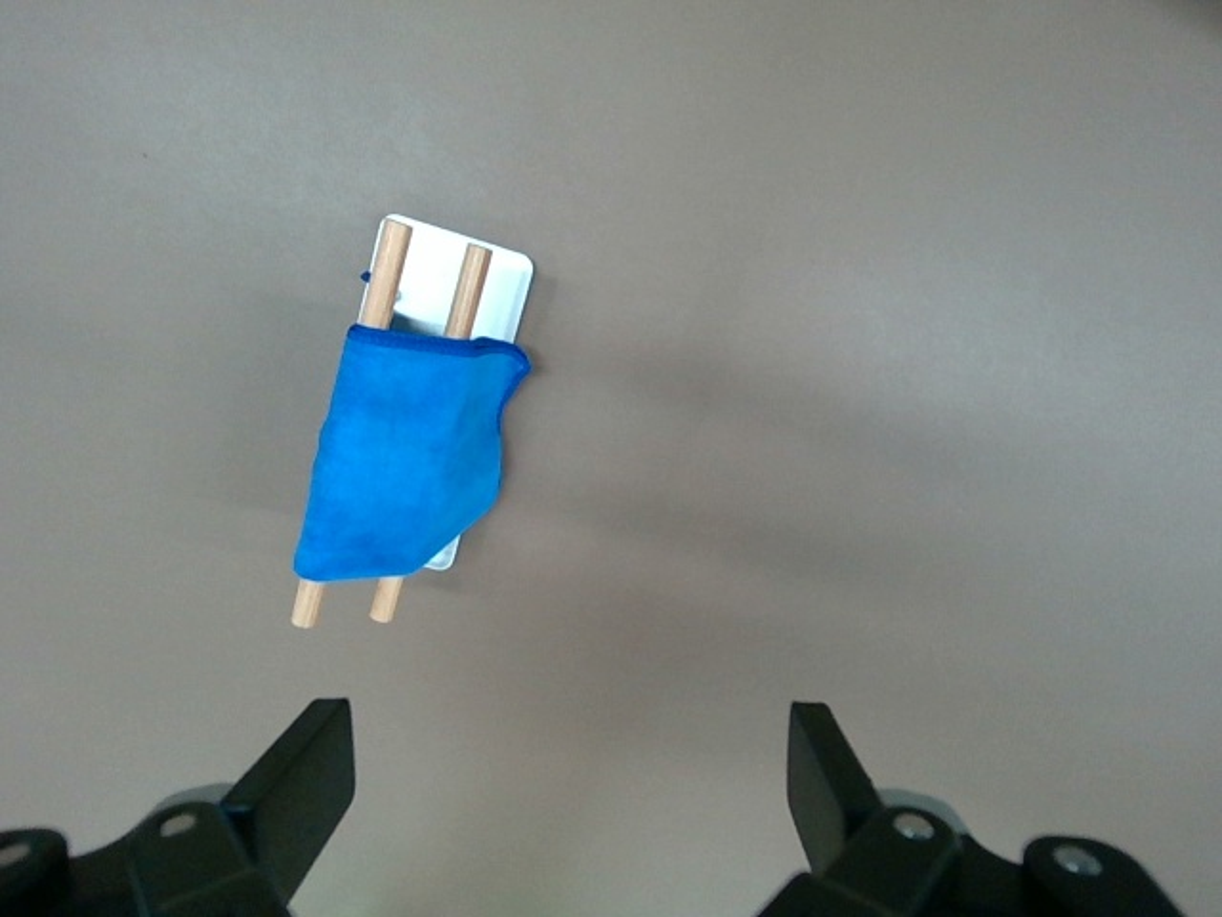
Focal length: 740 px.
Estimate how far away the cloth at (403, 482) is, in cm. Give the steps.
True span ≈ 14.7 cm
Edges: (379, 575), (441, 339)
Span in the image = √((441 − 379)² + (575 − 339)²) = 244 px
Distance from the camera = focal length × true span ÷ span in the image = 740 × 14.7 ÷ 244 = 44.6 cm
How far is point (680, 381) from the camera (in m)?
0.554
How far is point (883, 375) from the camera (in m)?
0.567
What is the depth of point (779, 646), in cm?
61.7
